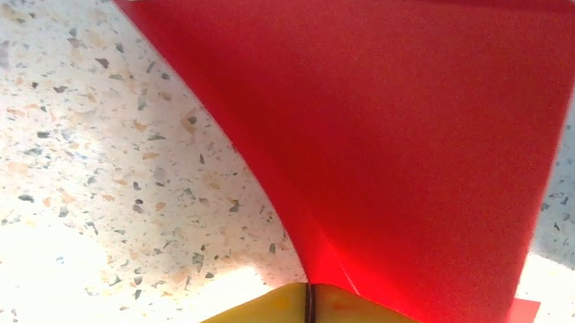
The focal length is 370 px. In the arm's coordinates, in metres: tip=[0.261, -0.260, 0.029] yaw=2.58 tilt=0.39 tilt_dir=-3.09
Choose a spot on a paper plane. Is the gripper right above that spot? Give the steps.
Paper plane: pixel (410, 157)
Spot straight below the gripper: (290, 266)
Error right in the image ~ 0.034 m
Error up in the image ~ 0.032 m
Image right, in the arm's axes = (cos(yaw), sin(yaw)) = (cos(2.58), sin(2.58)) = (-0.846, 0.533)
Image up, in the arm's axes = (-sin(yaw), cos(yaw)) = (-0.533, -0.846)
Move = error right * image right + error up * image up = 0.034 * (-0.846, 0.533) + 0.032 * (-0.533, -0.846) = (-0.046, -0.009) m
Goal = tip + move = (0.261, -0.260) + (-0.046, -0.009) = (0.215, -0.269) m
Distance to move = sqrt((-0.046)**2 + (-0.009)**2) = 0.047 m
Lined up (within 0.02 m)? 0.047 >= 0.02, so no
